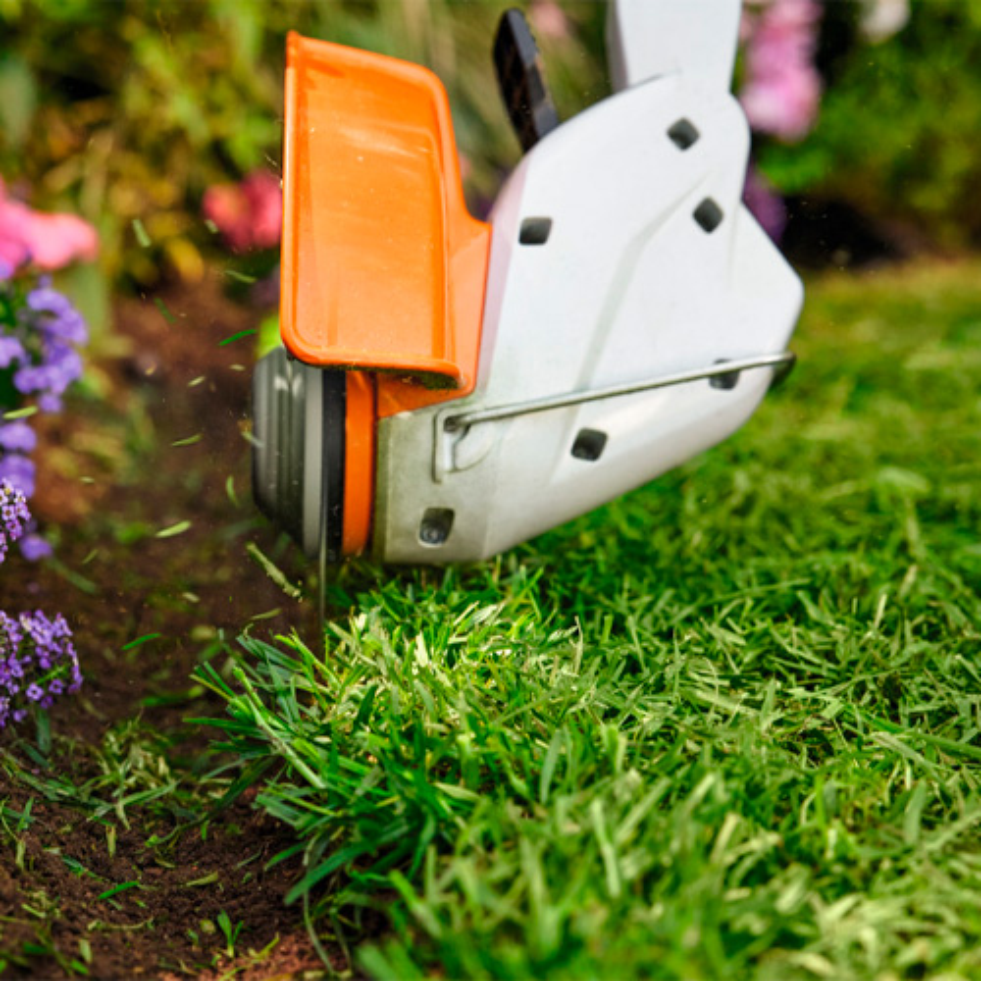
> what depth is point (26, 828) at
55.0 centimetres
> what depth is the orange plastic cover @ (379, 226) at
56.2 centimetres
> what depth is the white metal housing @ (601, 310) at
59.6 centimetres
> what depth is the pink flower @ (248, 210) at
95.6 centimetres
